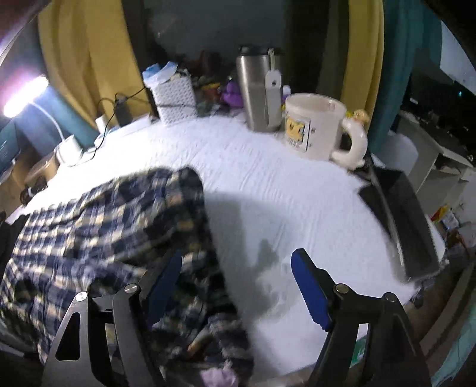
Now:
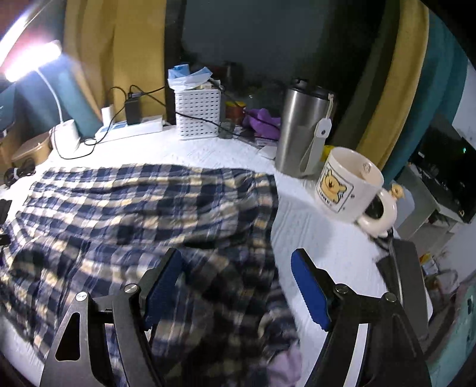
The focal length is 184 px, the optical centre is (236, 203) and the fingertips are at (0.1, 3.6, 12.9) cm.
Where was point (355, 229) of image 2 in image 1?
[332, 166]
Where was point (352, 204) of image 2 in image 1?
[317, 139]
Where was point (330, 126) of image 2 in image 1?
[280, 76]
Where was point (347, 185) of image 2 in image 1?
[304, 121]
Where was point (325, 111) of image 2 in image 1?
[270, 65]
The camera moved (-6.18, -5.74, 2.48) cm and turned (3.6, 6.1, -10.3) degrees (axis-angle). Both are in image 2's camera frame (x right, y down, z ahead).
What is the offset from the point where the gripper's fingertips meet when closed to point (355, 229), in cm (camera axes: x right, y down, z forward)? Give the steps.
Match in image 1: (332, 166)
Lens distortion: too large to triangulate
Estimated depth ~ 23.9 cm
Right of the camera ~ 18.4 cm
Down from the camera ~ 4.0 cm
Offset = (right, down, depth) - fingertips = (18.4, 4.0, 23.9) - (0.1, 3.6, 12.9) = (18.3, 0.4, 11.0) cm
If I closed now, would that point be between the fingertips? no
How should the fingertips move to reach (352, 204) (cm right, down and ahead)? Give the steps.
Match in image 1: (317, 139)
Lens distortion: too large to triangulate
Estimated depth ~ 22.4 cm
Right of the camera ~ 16.4 cm
Down from the camera ~ 0.2 cm
Offset = (right, down, depth) - fingertips = (16.4, 0.2, 22.4) - (0.1, 3.6, 12.9) = (16.3, -3.4, 9.5) cm
If I closed now, would that point be between the fingertips? no
